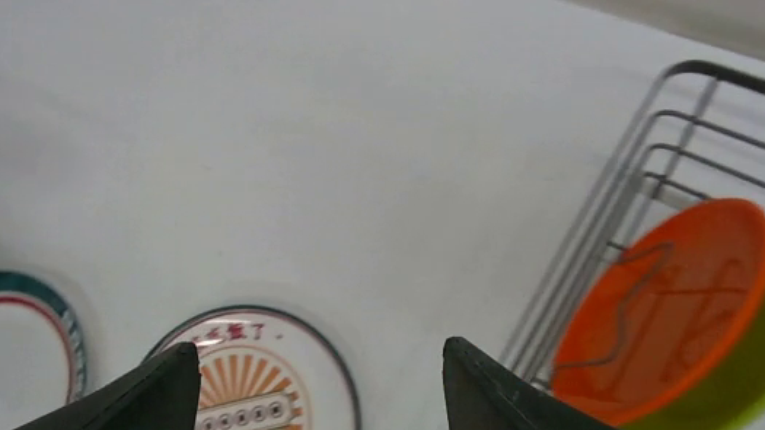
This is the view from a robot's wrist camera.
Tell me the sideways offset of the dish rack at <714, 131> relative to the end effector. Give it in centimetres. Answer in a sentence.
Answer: Measured sideways from the fingers, the position of the dish rack at <714, 131> is 28.5 cm to the right.
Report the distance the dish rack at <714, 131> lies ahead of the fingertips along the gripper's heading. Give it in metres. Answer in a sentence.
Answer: Counting only the direction the gripper points, the dish rack at <714, 131> is ahead of the jaw tips by 0.274 m.
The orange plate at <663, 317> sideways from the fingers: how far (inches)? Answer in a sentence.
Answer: For the fingers to line up with the orange plate at <663, 317>, the hand should shift 6.9 in to the right.
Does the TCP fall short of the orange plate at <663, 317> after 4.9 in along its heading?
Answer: no
